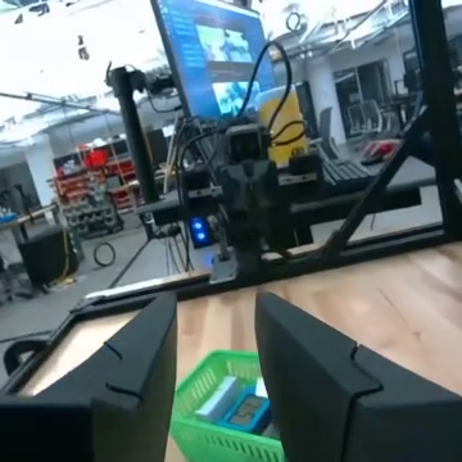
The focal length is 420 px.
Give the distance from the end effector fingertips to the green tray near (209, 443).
10.9 inches

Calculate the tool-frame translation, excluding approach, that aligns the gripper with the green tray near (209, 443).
0.5 inches to the right and 8.7 inches down

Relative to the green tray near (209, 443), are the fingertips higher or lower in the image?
higher

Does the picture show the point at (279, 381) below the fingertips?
yes

